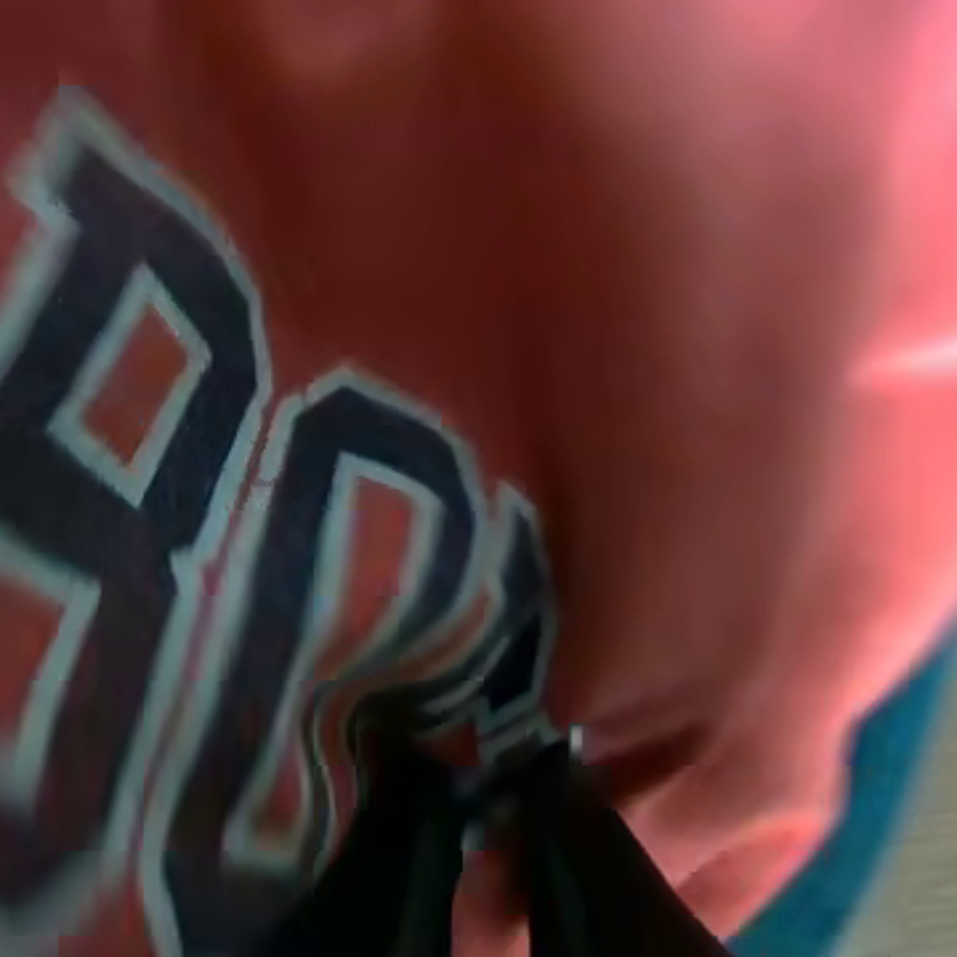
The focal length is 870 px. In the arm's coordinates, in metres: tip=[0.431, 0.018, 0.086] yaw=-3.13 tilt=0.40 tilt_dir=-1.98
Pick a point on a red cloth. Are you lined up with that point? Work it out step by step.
Red cloth: pixel (697, 400)
Going straight down, the gripper lands at: (411, 589)
Gap right in the image ~ 0.056 m
Gap up in the image ~ 0.042 m
Image right, in the arm's axes = (cos(yaw), sin(yaw)) = (cos(-3.13), sin(-3.13)) = (-1.000, -0.012)
Image up, in the arm's axes = (-sin(yaw), cos(yaw)) = (0.012, -1.000)
Move = gap right * image right + gap up * image up = 0.056 * (-1.000, -0.012) + 0.042 * (0.012, -1.000) = (-0.055, -0.043) m
Goal = tip + move = (0.431, 0.018) + (-0.055, -0.043) = (0.376, -0.025) m
Length of the move = sqrt((-0.055)**2 + (-0.043)**2) = 0.070 m
Lined up (within 0.02 m)? 0.070 >= 0.02, so no
